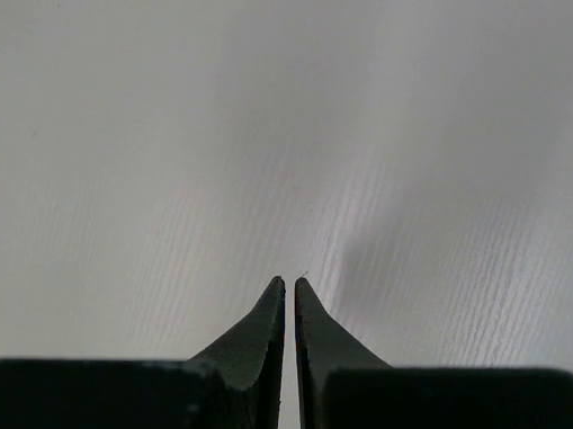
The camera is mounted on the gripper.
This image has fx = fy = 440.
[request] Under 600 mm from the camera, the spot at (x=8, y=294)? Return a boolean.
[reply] true
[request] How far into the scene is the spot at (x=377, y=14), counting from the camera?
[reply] 237 mm
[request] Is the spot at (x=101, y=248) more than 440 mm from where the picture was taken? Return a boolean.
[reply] false
